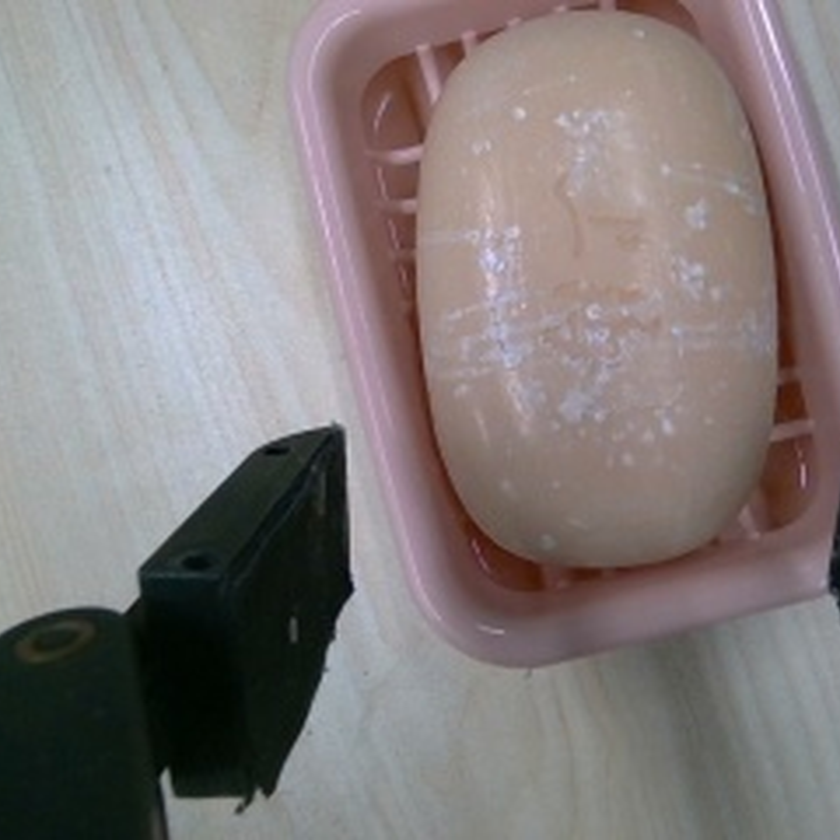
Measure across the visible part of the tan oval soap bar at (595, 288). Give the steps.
Actual size ≈ 5.6 cm
Opposite edges: (418, 288), (771, 288)
Apparent size = 771 − 418 = 353 px
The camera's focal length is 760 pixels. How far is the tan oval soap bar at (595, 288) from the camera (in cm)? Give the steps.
Depth = focal length × actual size / apparent size = 760 × 5.6 / 353 = 12.1 cm
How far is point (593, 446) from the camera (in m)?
0.115
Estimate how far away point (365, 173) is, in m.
0.131
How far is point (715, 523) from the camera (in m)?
0.121
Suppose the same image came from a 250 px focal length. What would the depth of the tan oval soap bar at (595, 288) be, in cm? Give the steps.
Depth = focal length × actual size / apparent size = 250 × 5.6 / 353 = 4.0 cm
